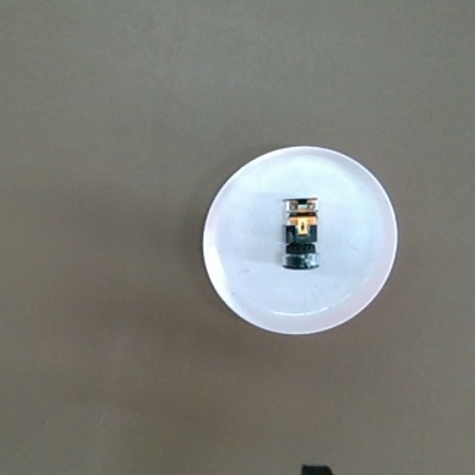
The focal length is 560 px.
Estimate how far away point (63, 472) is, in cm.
65.1
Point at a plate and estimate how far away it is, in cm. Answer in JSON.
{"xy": [288, 301], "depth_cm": 57.3}
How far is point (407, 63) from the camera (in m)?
0.510
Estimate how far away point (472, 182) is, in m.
0.534
